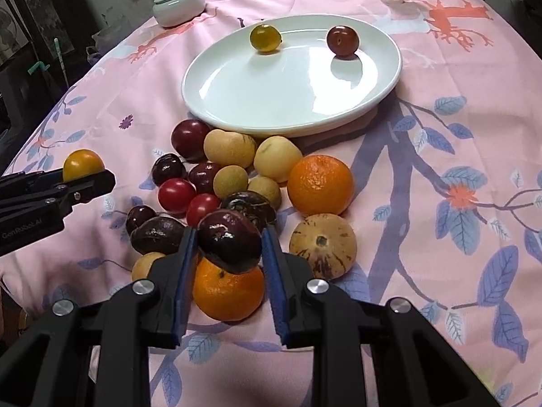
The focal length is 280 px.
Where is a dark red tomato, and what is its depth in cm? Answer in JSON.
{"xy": [176, 194], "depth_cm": 22.3}
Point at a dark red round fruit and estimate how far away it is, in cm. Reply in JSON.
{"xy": [189, 135], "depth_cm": 25.4}
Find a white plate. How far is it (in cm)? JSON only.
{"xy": [298, 90], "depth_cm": 29.1}
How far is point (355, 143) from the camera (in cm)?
22.7
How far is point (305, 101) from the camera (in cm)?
27.5
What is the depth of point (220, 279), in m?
0.15
